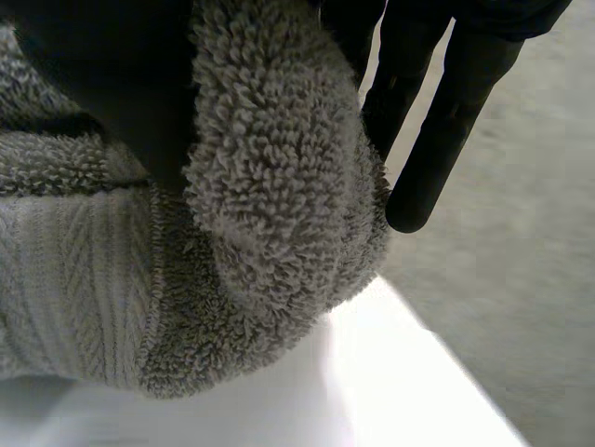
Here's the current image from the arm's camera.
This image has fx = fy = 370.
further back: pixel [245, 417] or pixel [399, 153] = Pixel [399, 153].
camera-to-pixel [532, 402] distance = 24.6 inches.
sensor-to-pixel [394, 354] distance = 11.4 inches.
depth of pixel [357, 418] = 7.7 inches.
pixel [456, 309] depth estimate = 22.5 inches.
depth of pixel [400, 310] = 15.9 inches.
